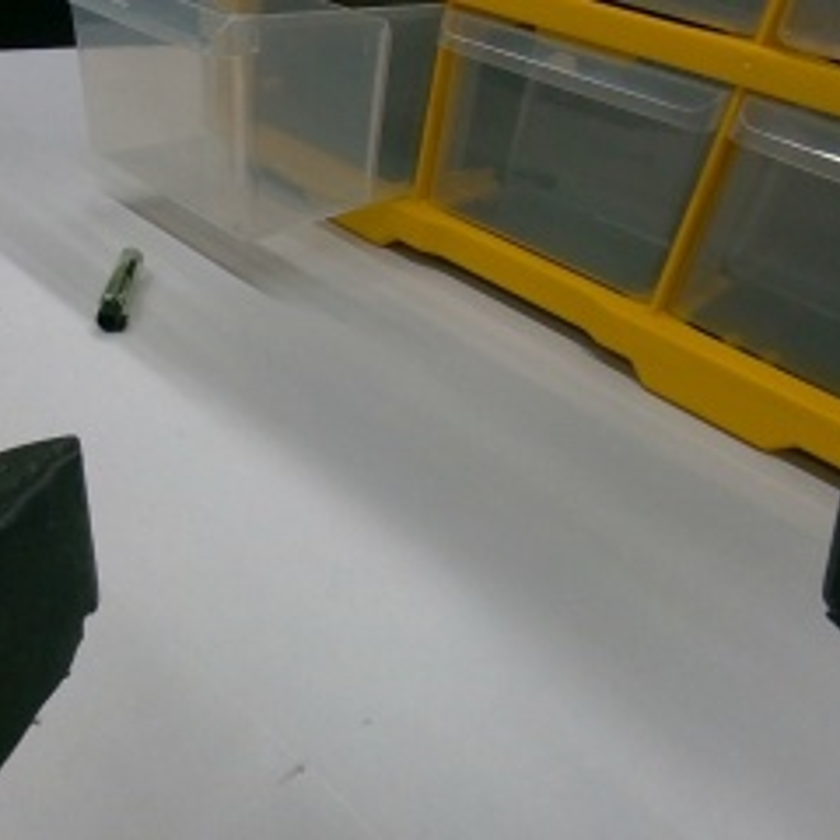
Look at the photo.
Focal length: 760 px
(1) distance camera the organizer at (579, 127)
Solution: Approximately 284 millimeters.
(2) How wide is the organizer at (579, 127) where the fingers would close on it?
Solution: I'd say 78 millimeters.
